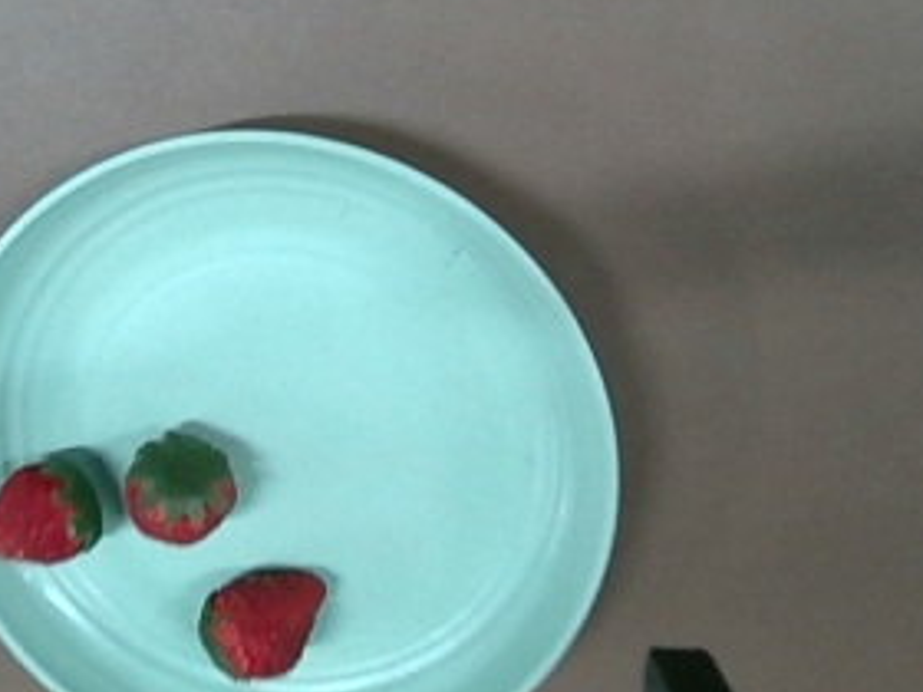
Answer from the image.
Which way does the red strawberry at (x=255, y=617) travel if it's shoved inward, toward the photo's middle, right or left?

right

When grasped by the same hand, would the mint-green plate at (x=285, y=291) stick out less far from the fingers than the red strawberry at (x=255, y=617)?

no

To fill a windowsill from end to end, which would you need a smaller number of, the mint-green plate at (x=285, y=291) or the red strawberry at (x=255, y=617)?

the mint-green plate

